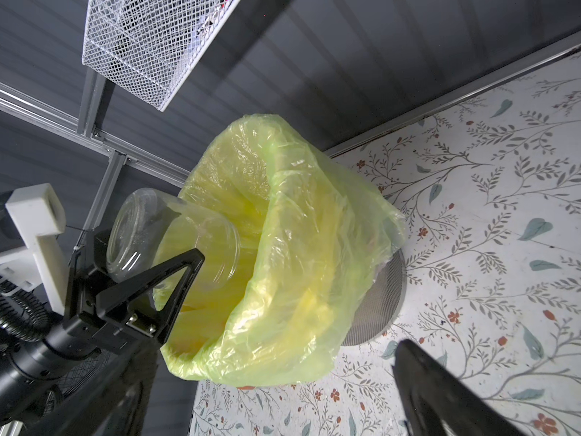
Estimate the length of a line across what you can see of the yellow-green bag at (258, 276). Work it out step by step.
Actual span ≈ 20.3 cm
Opposite edges: (200, 379), (326, 156)
Span in the image = sqrt((326 - 200)^2 + (379 - 156)^2) = 256 px
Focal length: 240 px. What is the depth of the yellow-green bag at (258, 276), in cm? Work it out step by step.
Distance = focal length * actual span / span in the image = 240 * 20.3 / 256 = 19.0 cm
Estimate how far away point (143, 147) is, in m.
0.71
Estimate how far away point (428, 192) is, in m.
0.39
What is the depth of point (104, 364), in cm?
22.0
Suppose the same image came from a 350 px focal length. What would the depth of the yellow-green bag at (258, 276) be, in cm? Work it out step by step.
Distance = focal length * actual span / span in the image = 350 * 20.3 / 256 = 27.8 cm
